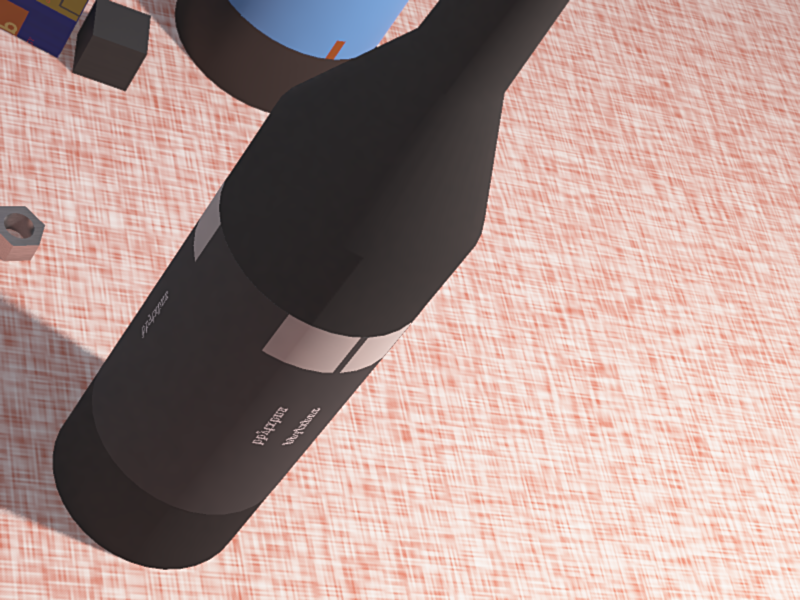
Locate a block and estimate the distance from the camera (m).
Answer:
(111,44), 0.843 m

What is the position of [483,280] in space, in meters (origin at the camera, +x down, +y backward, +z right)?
(-0.009, -0.903, 0.038)

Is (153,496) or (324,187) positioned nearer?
(324,187)

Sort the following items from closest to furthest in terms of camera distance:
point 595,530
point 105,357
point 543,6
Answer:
point 543,6 → point 105,357 → point 595,530

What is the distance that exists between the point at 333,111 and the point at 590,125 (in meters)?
0.436

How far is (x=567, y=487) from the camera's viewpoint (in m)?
0.851

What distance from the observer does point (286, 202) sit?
1.962 ft

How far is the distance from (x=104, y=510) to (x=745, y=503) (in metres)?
0.322

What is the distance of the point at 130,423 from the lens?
2.234 feet

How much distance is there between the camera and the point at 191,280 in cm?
64.2

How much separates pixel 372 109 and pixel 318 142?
0.020 meters

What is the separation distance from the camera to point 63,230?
0.800m

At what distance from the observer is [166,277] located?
664mm

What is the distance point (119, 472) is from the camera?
2.277 ft

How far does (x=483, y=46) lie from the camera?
0.563 m

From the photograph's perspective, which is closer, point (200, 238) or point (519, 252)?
point (200, 238)

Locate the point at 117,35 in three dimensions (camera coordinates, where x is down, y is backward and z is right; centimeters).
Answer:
(-11.2, -84.5, -11.9)

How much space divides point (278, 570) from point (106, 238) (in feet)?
0.513
